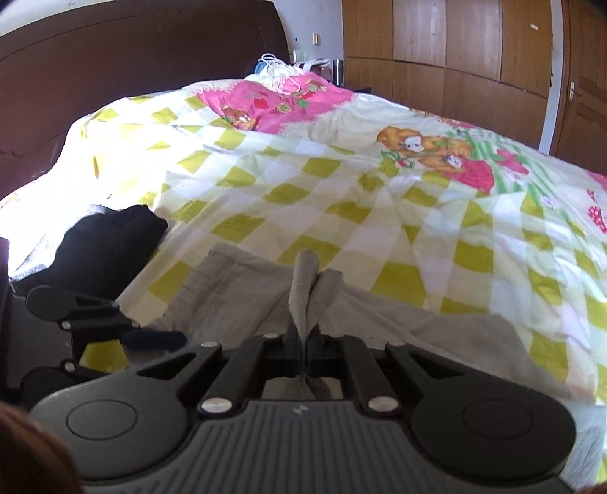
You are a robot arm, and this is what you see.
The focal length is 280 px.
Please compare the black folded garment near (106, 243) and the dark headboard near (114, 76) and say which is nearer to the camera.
the black folded garment
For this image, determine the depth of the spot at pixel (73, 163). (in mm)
487 mm
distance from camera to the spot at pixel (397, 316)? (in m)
0.227 m
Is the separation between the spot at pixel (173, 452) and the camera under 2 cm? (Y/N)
N
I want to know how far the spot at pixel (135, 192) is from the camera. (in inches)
18.9 in
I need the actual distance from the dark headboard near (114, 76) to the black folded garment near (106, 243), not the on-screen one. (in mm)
698 mm
